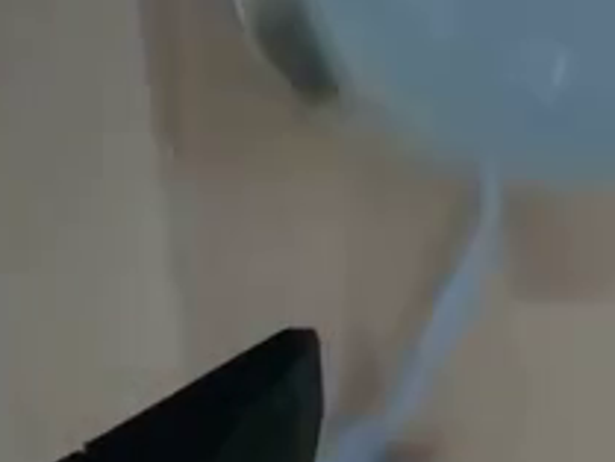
Estimate depth: point (542, 192). Answer in a sentence. -> Looking through the camera, point (542, 192) is about 23.9 cm away.
what depth is point (304, 69) at
Answer in a sentence. -> Relative to the camera, point (304, 69) sits at a depth of 23.5 cm.
What is the distance between the camera and point (27, 307)? Answer in a sentence. -> The distance from the camera to point (27, 307) is 25.5 cm.
How far into the scene is point (434, 431), counting from the camera? Answer in a sentence. -> Along the camera's viewing axis, point (434, 431) is 25.7 cm out.
What is the distance between the camera and point (595, 316)? Answer in a sentence. -> The depth of point (595, 316) is 24.5 cm.
